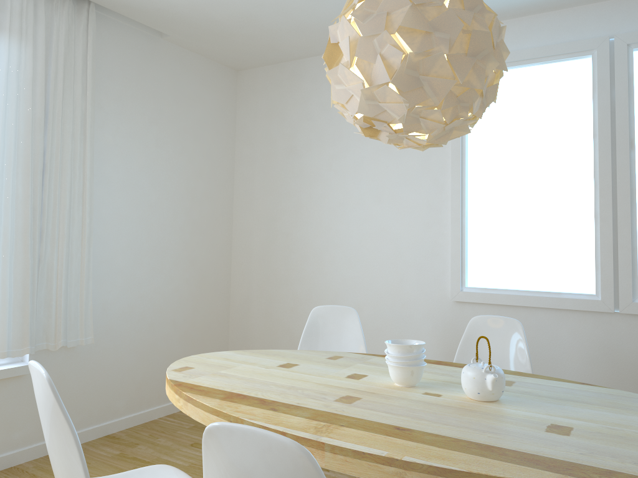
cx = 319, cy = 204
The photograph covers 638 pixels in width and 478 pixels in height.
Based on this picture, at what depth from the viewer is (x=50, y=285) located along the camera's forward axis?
3129mm

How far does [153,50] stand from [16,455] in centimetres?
268

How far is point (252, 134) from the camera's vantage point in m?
4.56

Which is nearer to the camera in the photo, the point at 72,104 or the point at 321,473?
the point at 321,473

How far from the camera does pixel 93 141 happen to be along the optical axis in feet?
11.2

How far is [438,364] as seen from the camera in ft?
7.96

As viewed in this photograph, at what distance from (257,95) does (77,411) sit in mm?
2661

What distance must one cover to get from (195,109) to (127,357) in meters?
1.88

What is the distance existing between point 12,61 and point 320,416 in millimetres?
2548

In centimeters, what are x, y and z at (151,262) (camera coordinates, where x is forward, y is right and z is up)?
(386, -117, -41)

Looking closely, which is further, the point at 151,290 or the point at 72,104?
the point at 151,290

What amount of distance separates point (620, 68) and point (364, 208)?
1805 mm

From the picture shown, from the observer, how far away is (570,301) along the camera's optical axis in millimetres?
3172

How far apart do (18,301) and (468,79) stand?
2.56 metres

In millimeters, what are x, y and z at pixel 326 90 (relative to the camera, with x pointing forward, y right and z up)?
(4212, 59, 869)

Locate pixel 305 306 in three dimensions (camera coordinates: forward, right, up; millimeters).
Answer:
(4170, -101, -774)

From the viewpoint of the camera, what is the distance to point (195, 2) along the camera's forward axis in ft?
11.1

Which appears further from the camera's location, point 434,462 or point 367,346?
point 367,346

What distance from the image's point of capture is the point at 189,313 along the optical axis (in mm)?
4159

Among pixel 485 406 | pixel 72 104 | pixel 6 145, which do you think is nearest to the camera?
pixel 485 406

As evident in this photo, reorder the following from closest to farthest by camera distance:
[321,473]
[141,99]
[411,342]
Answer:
[321,473] < [411,342] < [141,99]

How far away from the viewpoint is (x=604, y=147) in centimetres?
314

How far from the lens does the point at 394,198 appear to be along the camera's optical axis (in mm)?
3851
